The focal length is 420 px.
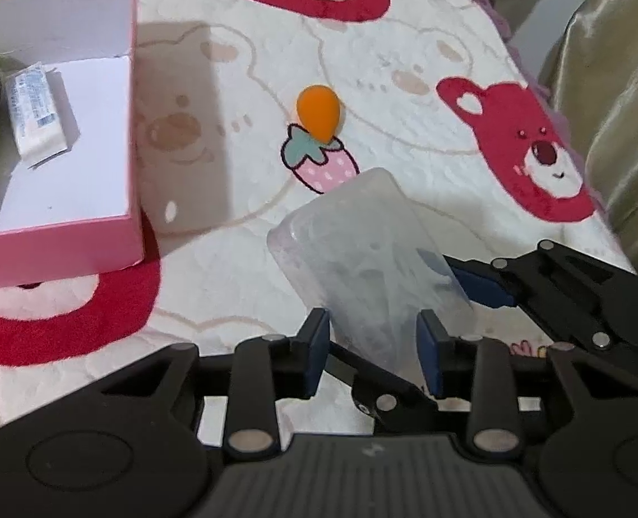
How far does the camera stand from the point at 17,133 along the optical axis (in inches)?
10.40

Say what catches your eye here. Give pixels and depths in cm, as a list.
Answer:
- bedspread [231, 61]: 37.2 cm

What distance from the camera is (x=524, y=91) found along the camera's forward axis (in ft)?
1.640

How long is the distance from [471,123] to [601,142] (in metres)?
0.551

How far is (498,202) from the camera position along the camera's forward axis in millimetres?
433

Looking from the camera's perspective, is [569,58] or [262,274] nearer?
[262,274]

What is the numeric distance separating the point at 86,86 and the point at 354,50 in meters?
0.288

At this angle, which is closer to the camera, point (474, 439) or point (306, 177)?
point (474, 439)

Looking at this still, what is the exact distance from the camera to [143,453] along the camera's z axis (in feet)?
0.194

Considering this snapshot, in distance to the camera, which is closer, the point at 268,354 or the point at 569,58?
the point at 268,354

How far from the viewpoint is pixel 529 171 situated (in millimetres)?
458

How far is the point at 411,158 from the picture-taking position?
412 mm

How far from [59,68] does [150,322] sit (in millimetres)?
250

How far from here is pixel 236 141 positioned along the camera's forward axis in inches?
14.04

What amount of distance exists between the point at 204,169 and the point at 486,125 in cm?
33.3

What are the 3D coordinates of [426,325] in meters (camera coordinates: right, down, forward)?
(0.033, 0.021, 0.126)

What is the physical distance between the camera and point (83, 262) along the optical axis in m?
0.254

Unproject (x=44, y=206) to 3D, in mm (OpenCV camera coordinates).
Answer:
(-223, -37, 282)
